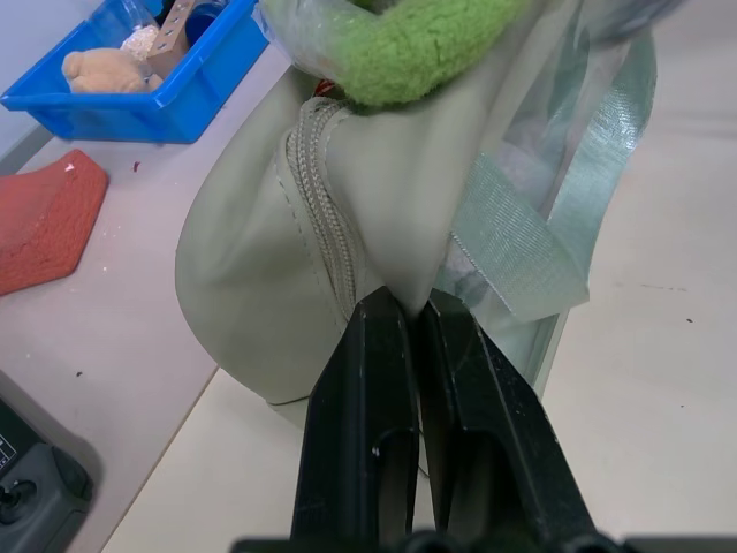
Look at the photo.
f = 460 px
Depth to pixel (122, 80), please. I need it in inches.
That's 17.5 in.
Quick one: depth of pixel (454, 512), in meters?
I'd estimate 0.068 m.
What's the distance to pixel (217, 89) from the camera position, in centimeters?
Approximately 43.0 cm.
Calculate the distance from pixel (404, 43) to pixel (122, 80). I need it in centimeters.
About 46.7 cm.
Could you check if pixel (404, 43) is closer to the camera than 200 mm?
Yes
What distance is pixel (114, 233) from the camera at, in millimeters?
I'd estimate 389 mm.
